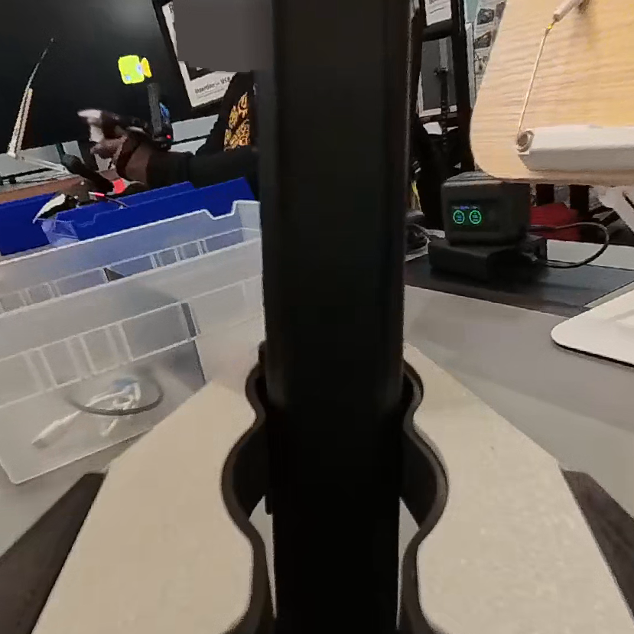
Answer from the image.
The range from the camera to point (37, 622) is 0.068 metres.
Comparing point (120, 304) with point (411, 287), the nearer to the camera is point (120, 304).
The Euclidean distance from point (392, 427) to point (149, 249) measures 0.515 metres.
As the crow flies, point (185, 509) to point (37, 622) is 0.023 metres.
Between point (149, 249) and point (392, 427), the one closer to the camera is point (392, 427).
